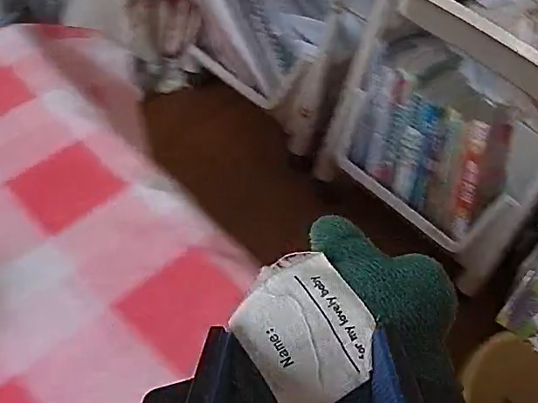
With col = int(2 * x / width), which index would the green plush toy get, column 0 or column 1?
Column 1
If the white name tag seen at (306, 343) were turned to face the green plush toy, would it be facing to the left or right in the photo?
Right
